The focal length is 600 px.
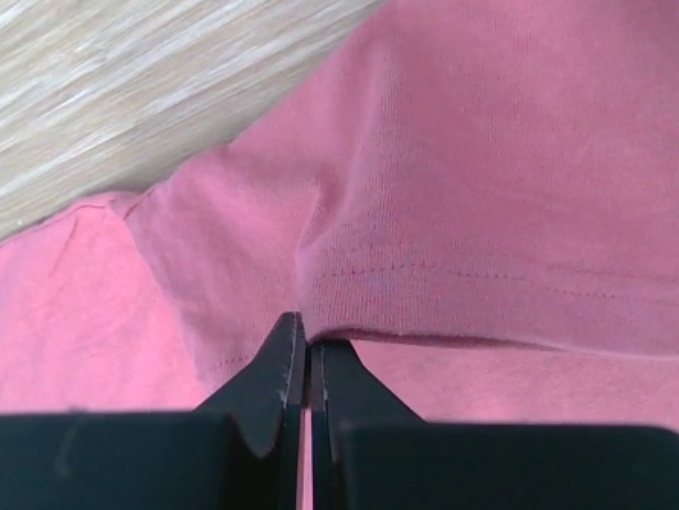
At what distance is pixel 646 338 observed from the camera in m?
0.165

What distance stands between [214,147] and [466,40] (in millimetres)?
97

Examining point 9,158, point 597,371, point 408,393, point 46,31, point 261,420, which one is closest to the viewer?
point 261,420

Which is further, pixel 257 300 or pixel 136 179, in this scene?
pixel 136 179

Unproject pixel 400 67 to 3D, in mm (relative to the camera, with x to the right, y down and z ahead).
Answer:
(18, -56, 180)

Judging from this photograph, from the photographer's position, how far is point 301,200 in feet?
0.656

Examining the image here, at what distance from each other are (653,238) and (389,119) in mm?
80

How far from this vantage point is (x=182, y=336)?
233mm

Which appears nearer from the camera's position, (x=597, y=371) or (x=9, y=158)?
(x=597, y=371)

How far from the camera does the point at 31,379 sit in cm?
28.9

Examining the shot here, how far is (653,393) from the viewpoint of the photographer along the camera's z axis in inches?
7.11

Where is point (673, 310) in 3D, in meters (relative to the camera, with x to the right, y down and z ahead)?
(0.091, 0.015, 0.164)

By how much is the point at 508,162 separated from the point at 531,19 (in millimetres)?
39

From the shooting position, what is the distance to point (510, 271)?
0.548 feet

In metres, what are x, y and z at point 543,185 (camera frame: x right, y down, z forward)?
(0.058, -0.020, 0.171)

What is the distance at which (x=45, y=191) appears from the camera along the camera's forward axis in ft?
0.848

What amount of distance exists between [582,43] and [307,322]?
0.105 metres

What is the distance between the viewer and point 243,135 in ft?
0.702

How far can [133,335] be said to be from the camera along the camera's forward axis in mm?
258

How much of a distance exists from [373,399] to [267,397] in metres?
0.016

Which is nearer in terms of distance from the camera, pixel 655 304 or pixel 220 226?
pixel 655 304

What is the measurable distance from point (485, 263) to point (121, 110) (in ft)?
0.513

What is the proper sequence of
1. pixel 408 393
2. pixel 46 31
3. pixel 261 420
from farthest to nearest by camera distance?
pixel 46 31, pixel 408 393, pixel 261 420
